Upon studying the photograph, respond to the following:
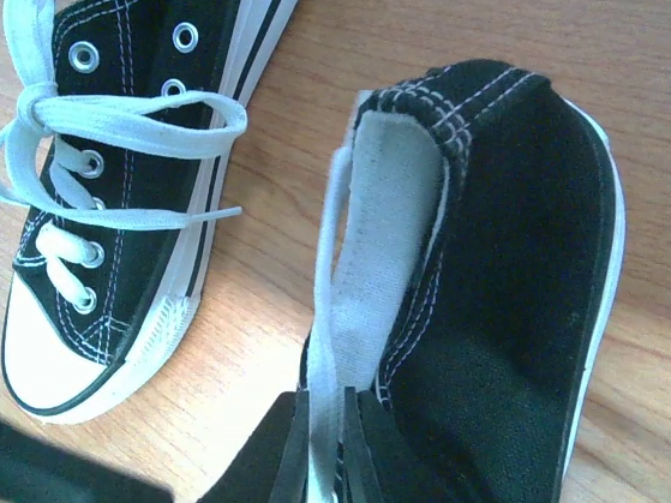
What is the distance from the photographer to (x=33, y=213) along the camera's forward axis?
19.3 cm

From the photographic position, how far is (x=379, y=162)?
0.302 ft

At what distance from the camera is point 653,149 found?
0.123m

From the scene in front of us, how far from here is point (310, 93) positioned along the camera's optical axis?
16.6cm

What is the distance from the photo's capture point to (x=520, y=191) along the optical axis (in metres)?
0.101

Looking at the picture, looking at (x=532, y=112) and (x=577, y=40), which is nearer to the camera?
(x=532, y=112)

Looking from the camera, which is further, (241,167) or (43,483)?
(241,167)

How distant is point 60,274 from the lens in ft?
0.541

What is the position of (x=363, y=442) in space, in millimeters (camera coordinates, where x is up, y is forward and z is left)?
(-28, 70, -4)

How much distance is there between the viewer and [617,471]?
0.131 meters

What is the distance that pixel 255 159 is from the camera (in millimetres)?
178

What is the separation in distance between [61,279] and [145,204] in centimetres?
4.2

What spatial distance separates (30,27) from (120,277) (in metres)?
0.086

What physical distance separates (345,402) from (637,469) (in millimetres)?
96

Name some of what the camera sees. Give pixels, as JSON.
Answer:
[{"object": "white lace", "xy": [322, 297]}]

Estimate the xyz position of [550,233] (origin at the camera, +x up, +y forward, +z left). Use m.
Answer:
(0.004, 0.104, -0.047)

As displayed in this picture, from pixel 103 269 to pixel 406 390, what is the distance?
11.6 centimetres

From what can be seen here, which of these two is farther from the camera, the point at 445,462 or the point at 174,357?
the point at 174,357
